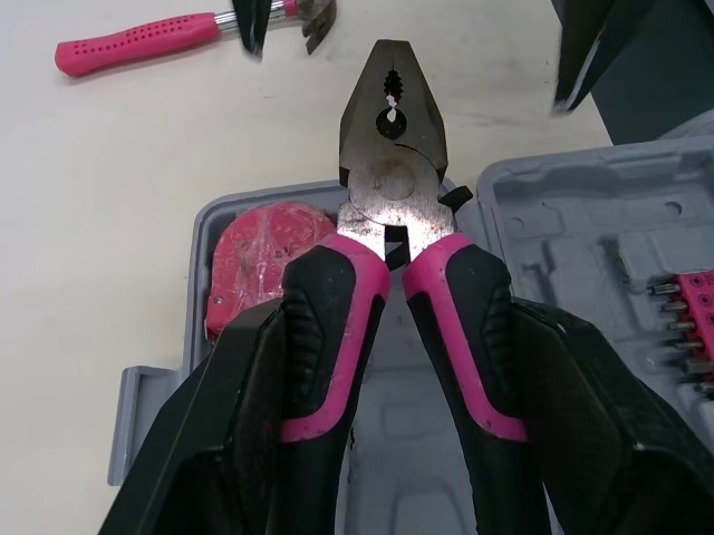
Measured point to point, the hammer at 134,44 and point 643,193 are 30.6 centimeters apart.
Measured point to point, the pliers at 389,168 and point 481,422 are 5.9 centimeters apart.
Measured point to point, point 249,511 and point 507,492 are 4.2 centimeters apart.
